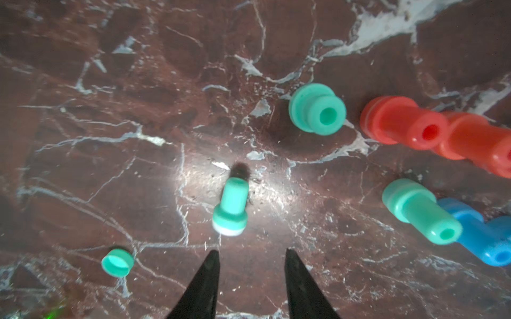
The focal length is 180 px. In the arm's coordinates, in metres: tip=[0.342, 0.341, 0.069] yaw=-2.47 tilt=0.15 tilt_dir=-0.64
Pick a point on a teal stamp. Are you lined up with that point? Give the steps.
Teal stamp: at (230, 205)
Where the gripper would land: (255, 201)
Gap right in the image: about -0.017 m
Gap up in the image: about 0.007 m (measured in the arm's xy plane; from this camera angle, the point appears below the landing spot)
Image right, in the arm's axes = (cos(yaw), sin(yaw)) = (cos(-2.47), sin(-2.47)) = (-0.783, -0.622)
Image up, in the arm's axes = (-sin(yaw), cos(yaw)) = (0.622, -0.783)
Move = gap right * image right + gap up * image up = -0.017 * (-0.783, -0.622) + 0.007 * (0.622, -0.783) = (0.018, 0.005) m
Goal = tip + move = (0.342, 0.341) + (0.018, 0.005) = (0.360, 0.346) m
Length of the move = sqrt(0.018^2 + 0.005^2) = 0.019 m
Lined up (within 0.02 m)? 0.019 < 0.02, so yes
